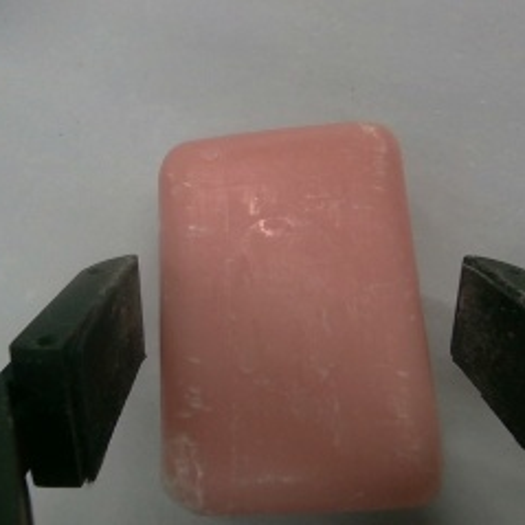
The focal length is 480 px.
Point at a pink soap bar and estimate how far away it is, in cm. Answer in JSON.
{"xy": [302, 427], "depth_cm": 8.4}
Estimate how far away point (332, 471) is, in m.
0.083
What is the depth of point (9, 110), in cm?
14.1
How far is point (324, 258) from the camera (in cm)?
9.0
